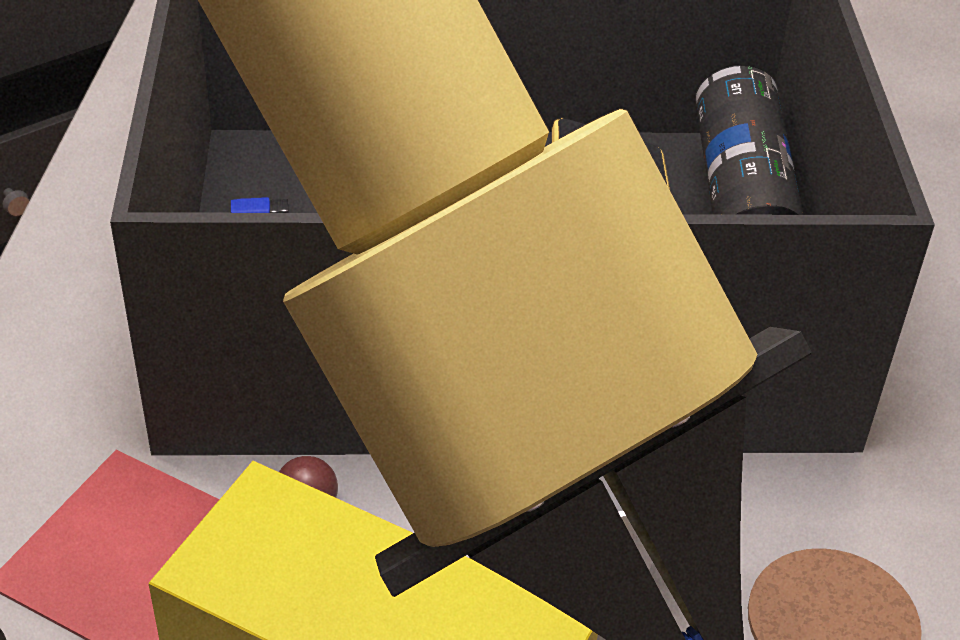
**Question:** Say whether the plug @ 259,205 sits closer to the lens than the spot at pixel 149,611 does.
**Answer:** no

**Question:** From this vantage point, how far off is the can @ 746,144, in m?
**Answer:** 0.933 m

**Question:** Camera-to-spot at pixel 259,430 range, in m?
**Answer:** 0.840 m

**Question:** Where along the depth axis is the spot at pixel 424,503, counting from the camera, in m?
**Answer:** 0.306 m

**Question:** Between the plug @ 259,205 and the spot at pixel 424,503, what's the distance, in m?
**Answer:** 0.705 m

